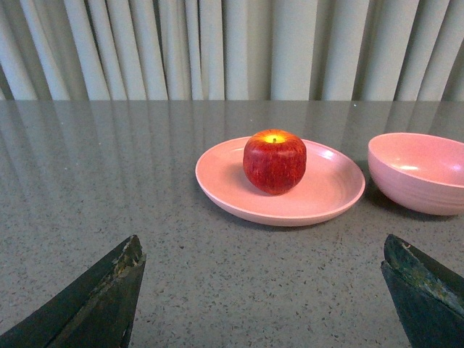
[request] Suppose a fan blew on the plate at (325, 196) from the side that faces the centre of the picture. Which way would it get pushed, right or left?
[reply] Right
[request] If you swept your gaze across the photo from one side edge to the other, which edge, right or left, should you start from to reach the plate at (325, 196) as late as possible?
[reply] Left
